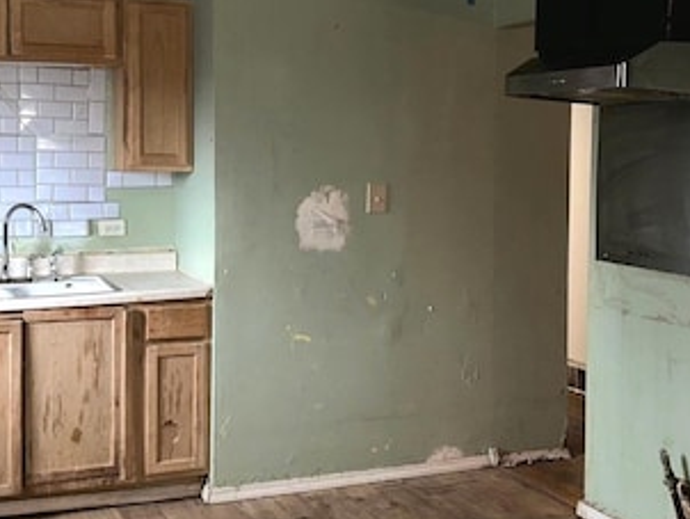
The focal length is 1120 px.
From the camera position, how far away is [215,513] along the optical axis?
4.46 metres

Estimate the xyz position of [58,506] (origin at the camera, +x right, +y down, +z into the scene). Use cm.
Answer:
(-112, 97, 447)

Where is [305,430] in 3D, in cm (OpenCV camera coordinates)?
(-16, 71, 471)

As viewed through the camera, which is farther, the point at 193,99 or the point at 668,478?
the point at 193,99

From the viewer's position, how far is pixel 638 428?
4.02 meters

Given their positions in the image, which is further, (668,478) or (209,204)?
(209,204)

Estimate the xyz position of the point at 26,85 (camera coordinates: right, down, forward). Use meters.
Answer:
(-1.35, -0.74, 4.76)

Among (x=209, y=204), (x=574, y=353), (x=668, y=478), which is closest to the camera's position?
(x=668, y=478)

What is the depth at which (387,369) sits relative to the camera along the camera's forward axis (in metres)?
4.82

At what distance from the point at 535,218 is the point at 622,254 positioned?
3.52ft

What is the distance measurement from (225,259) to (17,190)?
0.99 metres

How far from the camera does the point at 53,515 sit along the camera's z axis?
174 inches

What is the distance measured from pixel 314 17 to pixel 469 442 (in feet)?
6.51

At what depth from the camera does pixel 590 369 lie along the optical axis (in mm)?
4275

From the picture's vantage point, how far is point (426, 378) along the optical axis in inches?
193

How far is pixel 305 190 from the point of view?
4.63 metres

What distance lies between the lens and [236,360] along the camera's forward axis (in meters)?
4.59

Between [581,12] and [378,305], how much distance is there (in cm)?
166

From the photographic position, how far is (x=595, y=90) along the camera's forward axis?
131 inches

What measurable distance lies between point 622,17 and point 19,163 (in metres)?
2.64

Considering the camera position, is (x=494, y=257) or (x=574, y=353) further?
(x=574, y=353)

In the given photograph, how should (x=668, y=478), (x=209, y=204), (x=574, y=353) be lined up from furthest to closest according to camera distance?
1. (x=574, y=353)
2. (x=209, y=204)
3. (x=668, y=478)

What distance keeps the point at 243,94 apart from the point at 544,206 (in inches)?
58.8
